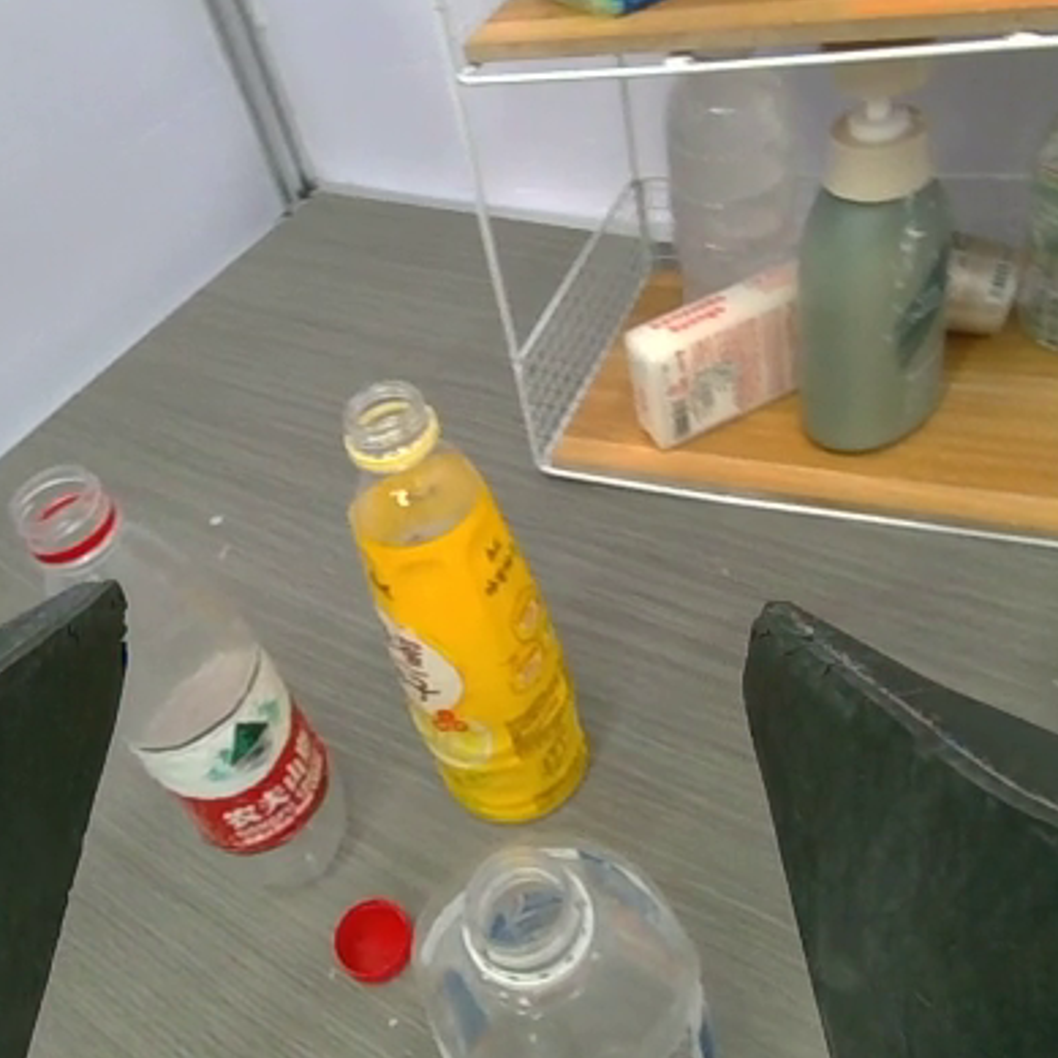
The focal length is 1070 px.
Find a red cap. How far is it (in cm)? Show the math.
Pixel: (376, 942)
Edges: (372, 898), (372, 985)
Size in pixels = 985 - 898 = 87 px
Actual size ≈ 3.4 cm
Depth = focal length × actual size / size in pixels = 1070 × 3.4 / 87 = 41.8 cm
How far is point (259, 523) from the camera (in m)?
0.651
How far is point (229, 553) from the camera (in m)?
0.639
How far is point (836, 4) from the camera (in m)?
0.396
